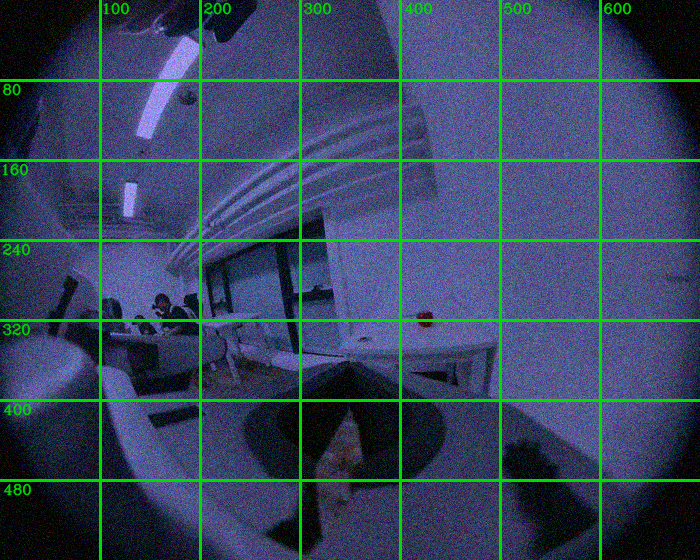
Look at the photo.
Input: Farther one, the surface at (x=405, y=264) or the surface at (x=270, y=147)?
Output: surface at (x=270, y=147)
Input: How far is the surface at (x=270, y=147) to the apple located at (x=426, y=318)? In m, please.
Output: 2.58
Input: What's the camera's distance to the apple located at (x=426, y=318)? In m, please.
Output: 0.73
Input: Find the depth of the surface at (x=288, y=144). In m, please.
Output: 1.59
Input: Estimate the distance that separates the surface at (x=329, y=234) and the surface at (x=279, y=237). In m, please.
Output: 1.00
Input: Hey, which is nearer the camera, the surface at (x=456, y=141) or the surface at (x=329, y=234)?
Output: surface at (x=456, y=141)
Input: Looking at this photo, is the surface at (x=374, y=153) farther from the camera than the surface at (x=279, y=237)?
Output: no
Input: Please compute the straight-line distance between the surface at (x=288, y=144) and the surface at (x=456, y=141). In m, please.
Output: 1.95
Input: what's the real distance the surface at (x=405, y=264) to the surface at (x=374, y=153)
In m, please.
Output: 1.00
